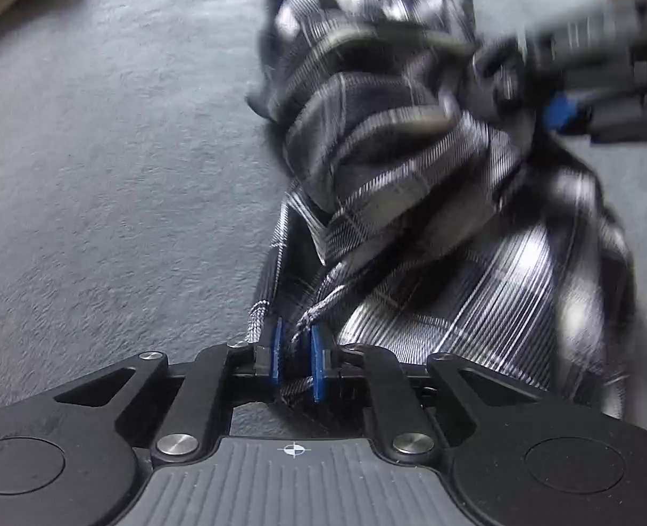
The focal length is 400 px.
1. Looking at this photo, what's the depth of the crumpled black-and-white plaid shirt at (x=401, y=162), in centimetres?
14.4 cm.
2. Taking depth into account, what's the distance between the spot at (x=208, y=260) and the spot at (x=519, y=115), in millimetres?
173 mm.
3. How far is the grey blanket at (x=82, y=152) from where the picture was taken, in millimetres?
194 mm.
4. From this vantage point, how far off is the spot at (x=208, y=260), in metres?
0.176 m.
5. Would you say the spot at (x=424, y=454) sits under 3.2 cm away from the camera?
No.
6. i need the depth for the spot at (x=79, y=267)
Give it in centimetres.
16.5 cm.
